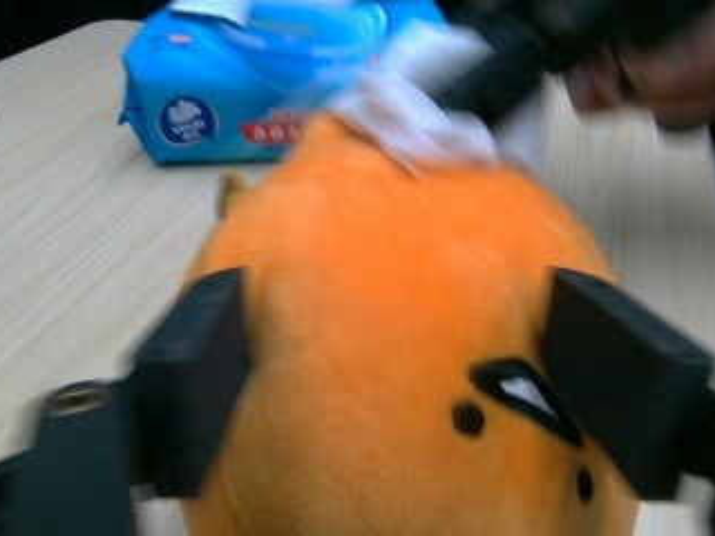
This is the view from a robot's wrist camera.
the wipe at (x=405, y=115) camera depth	0.124 m
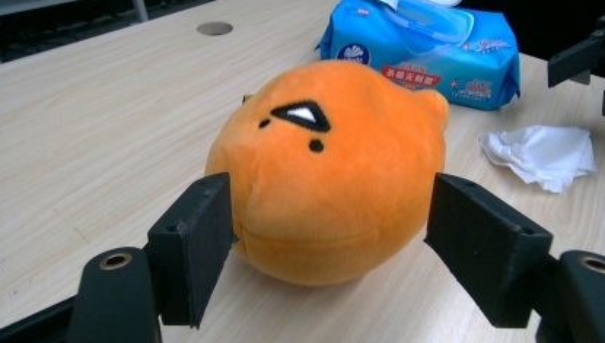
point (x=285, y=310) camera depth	0.179 m
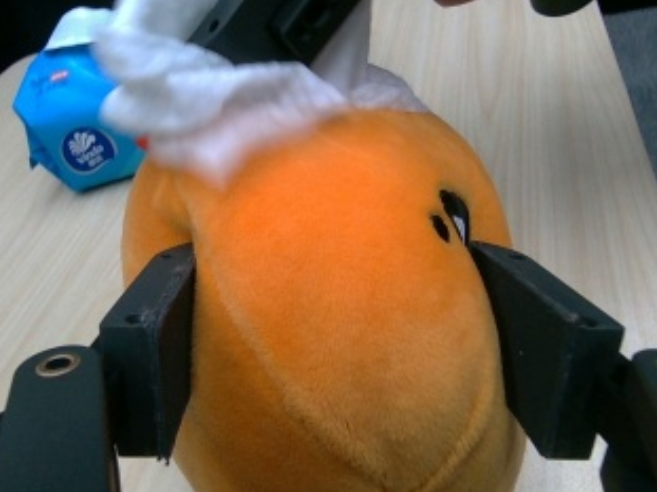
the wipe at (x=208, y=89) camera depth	0.091 m
